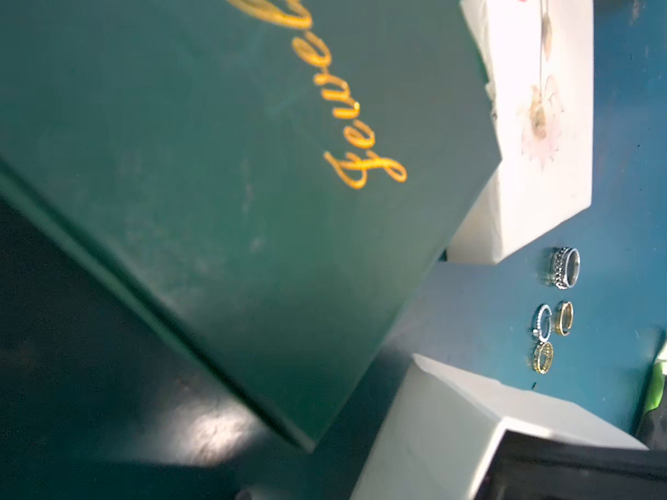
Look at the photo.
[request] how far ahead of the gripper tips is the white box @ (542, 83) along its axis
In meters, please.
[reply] 0.078 meters
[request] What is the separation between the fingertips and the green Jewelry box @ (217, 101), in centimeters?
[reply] 8.7 centimeters
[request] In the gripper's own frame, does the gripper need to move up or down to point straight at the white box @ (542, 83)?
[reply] up
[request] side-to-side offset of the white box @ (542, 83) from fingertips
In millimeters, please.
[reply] 67 millimeters to the right
